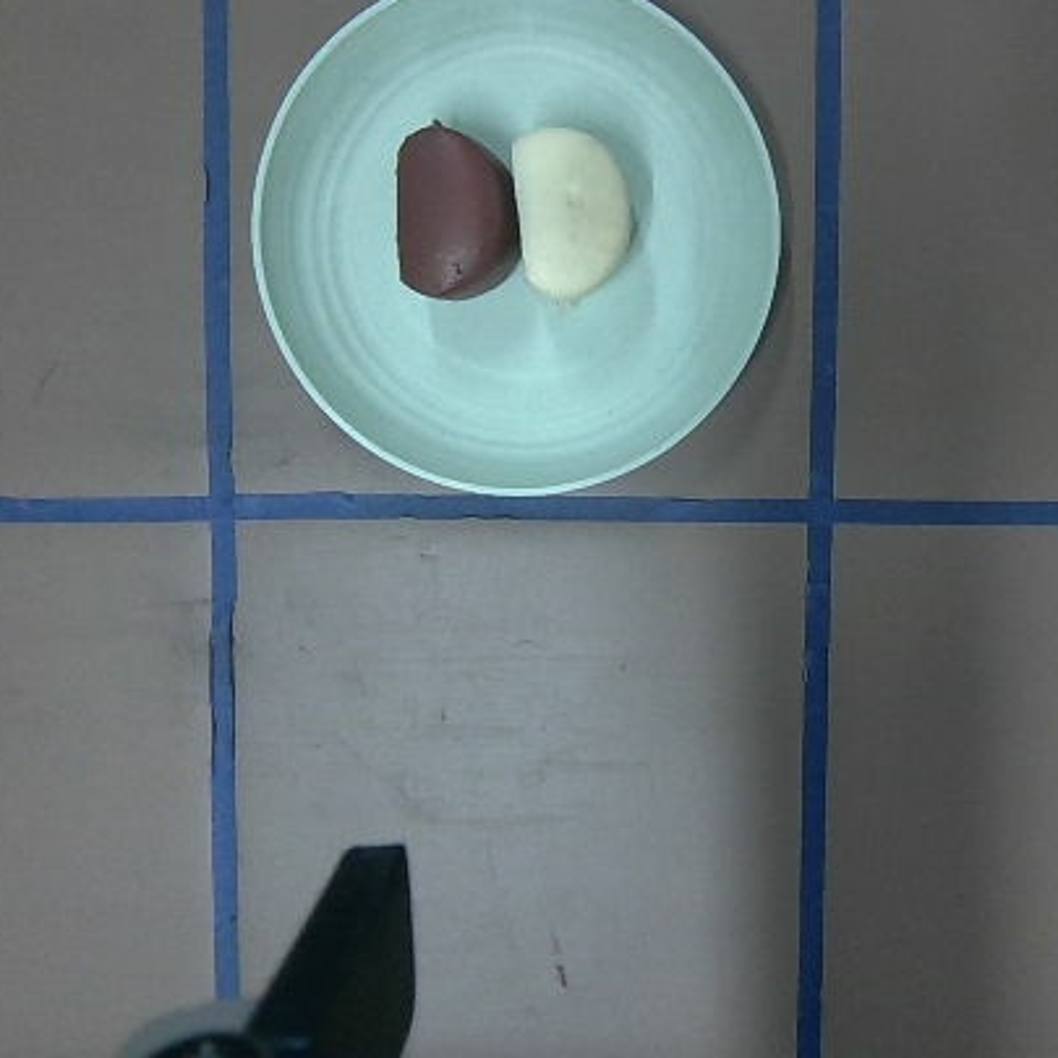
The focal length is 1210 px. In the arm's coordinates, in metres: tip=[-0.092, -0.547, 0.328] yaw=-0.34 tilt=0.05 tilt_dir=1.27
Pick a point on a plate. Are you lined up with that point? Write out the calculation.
Plate: at (510, 393)
Going straight down, the gripper lands at: (711, 534)
Error right in the picture ≈ -0.080 m
Error up in the picture ≈ 0.058 m
Picture right, in the arm's axes = (cos(yaw), sin(yaw)) = (cos(-0.34), sin(-0.34)) = (0.943, -0.333)
Picture up, in the arm's axes = (-sin(yaw), cos(yaw)) = (0.333, 0.943)
Move = error right × picture right + error up × picture up = -0.080 × (0.943, -0.333) + 0.058 × (0.333, 0.943) = (-0.056, 0.081) m
Goal = tip + move = (-0.092, -0.547) + (-0.056, 0.081) = (-0.148, -0.466) m
Length of the move = √((-0.056)² + 0.081²) = 0.098 m
Lined up (within 0.02 m)? 0.098 ≥ 0.02, so no
